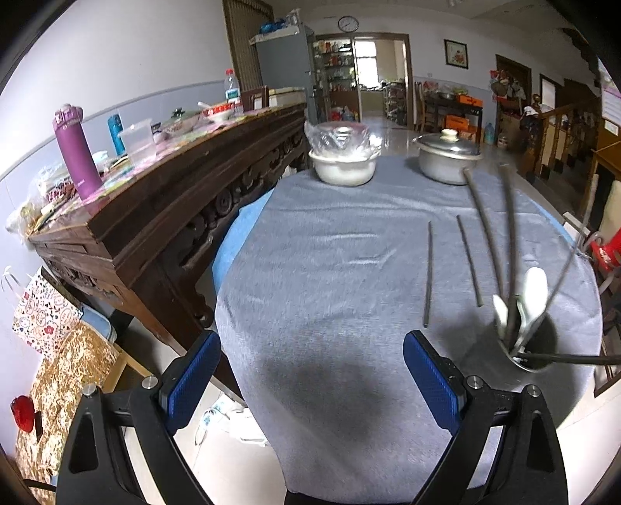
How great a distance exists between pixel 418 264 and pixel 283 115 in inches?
25.54

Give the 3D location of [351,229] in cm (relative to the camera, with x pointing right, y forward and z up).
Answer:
(7.6, 43.4, 6.9)

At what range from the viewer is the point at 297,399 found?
225 mm

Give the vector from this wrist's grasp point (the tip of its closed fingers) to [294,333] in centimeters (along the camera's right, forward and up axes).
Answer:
(-1.9, 15.5, -4.8)

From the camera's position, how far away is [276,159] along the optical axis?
71.9cm

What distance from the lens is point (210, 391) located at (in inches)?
31.35

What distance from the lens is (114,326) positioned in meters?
0.982

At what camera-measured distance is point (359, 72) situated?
11.557 ft

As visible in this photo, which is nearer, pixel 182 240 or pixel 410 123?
pixel 182 240

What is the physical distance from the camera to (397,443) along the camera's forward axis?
0.174 metres

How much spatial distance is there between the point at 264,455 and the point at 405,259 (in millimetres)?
741

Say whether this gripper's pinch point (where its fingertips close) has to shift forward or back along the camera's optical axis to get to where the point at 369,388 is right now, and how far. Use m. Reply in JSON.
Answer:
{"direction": "forward", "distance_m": 0.093}

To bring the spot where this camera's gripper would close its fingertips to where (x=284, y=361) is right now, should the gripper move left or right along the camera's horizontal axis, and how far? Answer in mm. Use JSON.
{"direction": "left", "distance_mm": 30}

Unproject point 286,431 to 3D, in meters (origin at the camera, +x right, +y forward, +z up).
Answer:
(-0.025, 0.207, -0.173)

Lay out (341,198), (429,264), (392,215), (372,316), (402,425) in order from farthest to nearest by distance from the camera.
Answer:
1. (341,198)
2. (392,215)
3. (429,264)
4. (372,316)
5. (402,425)

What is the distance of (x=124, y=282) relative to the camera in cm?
24.3

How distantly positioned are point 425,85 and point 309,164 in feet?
13.242

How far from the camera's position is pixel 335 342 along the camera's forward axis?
0.271 m

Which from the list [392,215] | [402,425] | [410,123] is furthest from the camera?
[410,123]

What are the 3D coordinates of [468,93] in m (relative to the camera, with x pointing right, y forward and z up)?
(2.939, 2.783, 3.225)

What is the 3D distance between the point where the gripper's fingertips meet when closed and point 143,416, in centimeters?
9.7

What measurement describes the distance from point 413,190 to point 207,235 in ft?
1.580

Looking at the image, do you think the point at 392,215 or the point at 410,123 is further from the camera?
the point at 410,123

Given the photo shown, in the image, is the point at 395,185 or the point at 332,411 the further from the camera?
the point at 395,185

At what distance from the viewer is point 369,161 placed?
0.523 m

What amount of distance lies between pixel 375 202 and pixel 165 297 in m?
0.454

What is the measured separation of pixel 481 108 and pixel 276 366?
450.9 cm
